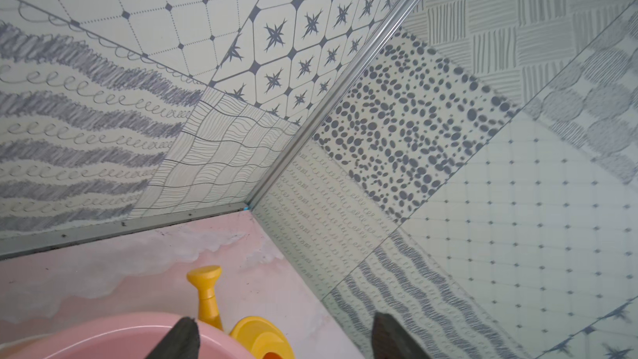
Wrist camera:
the yellow handle at pixel (x=202, y=278) separation from fingertips = 24.4 centimeters.
